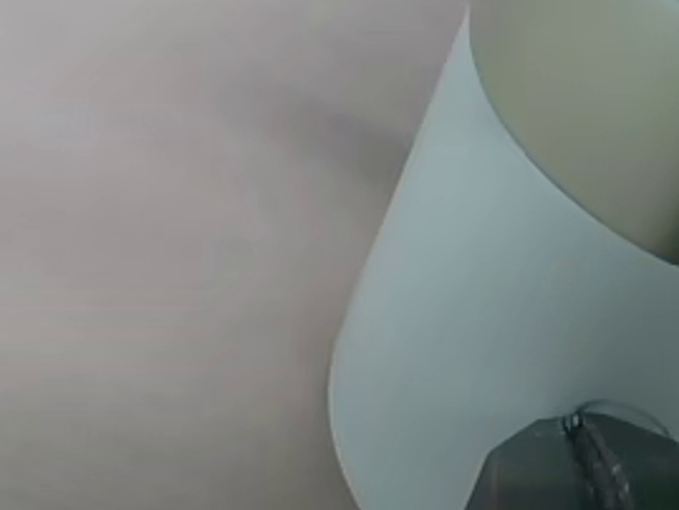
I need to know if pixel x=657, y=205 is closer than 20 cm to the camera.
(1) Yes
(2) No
(1)
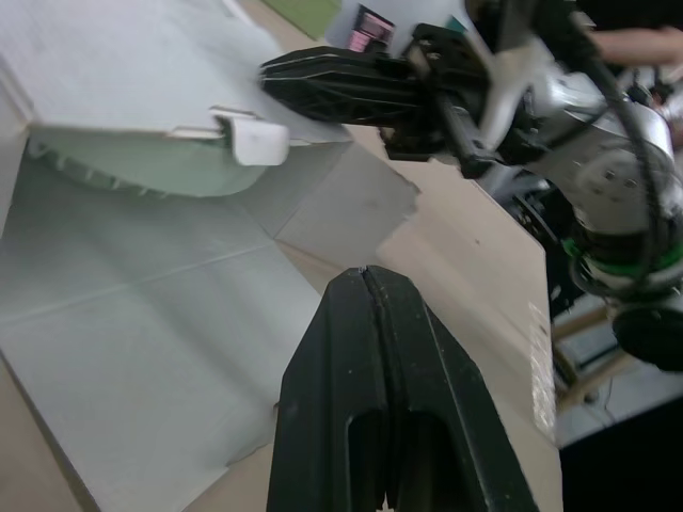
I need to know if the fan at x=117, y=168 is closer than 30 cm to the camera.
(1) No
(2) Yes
(2)
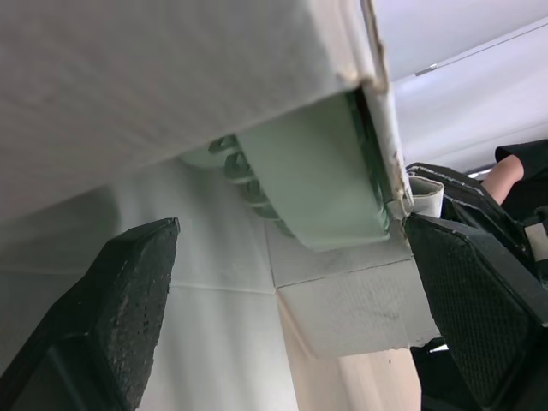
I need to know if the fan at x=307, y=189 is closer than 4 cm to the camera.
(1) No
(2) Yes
(1)
